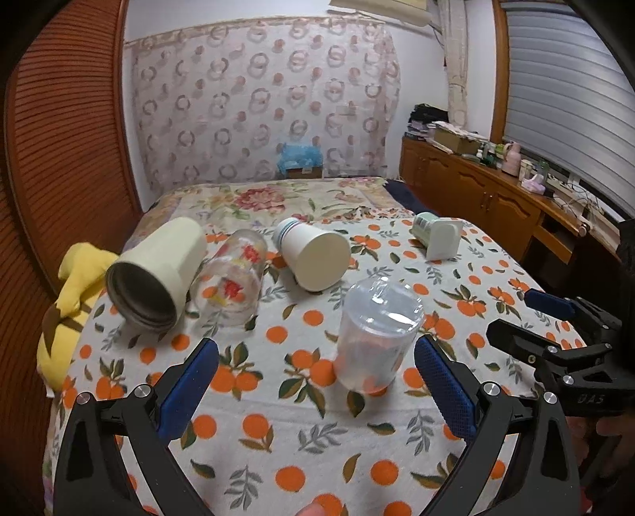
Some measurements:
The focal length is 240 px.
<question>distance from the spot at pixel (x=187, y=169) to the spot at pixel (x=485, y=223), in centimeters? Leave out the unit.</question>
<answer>233.0</answer>
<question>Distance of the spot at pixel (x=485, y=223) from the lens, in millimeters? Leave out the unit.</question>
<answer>1247</answer>
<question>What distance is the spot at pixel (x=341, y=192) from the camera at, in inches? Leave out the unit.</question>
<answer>50.5</answer>
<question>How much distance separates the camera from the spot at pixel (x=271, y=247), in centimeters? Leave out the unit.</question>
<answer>34.7</answer>
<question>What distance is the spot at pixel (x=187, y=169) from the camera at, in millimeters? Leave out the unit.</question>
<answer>1782</answer>
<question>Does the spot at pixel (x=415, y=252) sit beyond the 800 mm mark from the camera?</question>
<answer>No</answer>
